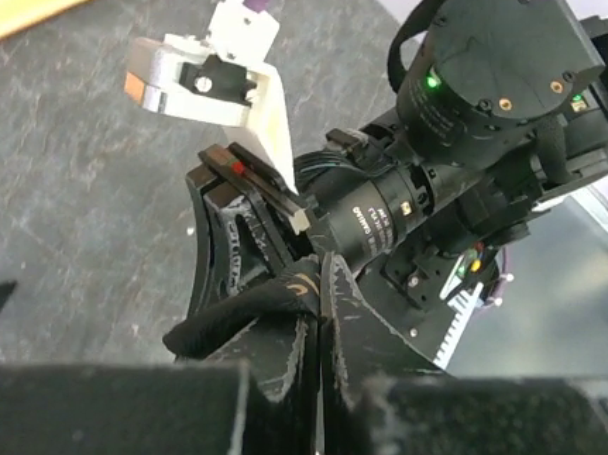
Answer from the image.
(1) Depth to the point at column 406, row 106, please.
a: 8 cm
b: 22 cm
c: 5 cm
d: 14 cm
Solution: b
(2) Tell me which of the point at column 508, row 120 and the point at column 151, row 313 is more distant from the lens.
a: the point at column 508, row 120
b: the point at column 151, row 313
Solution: b
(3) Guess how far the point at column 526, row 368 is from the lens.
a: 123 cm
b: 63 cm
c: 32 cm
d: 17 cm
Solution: b
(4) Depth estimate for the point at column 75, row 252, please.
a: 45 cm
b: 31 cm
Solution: a
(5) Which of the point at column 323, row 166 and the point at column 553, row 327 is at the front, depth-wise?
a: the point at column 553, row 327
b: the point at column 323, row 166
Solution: b
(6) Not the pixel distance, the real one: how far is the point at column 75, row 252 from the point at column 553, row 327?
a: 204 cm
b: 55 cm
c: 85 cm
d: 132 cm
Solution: b
